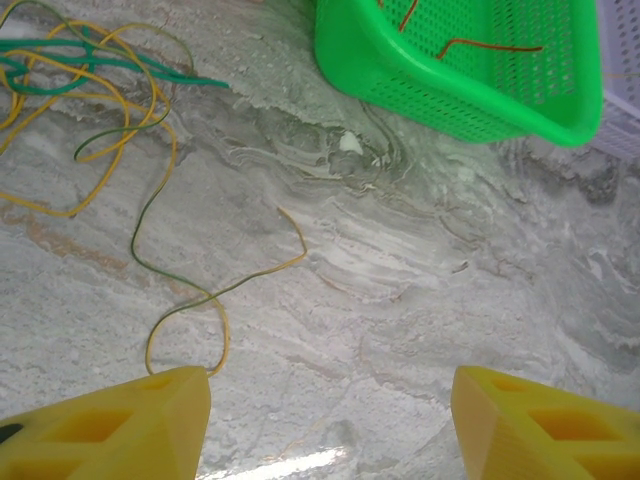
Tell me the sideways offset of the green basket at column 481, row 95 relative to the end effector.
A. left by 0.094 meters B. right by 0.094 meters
B
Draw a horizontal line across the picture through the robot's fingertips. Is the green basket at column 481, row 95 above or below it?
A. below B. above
B
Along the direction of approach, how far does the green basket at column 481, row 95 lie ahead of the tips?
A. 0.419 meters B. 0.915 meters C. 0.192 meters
C
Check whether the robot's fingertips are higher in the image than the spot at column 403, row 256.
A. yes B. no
B
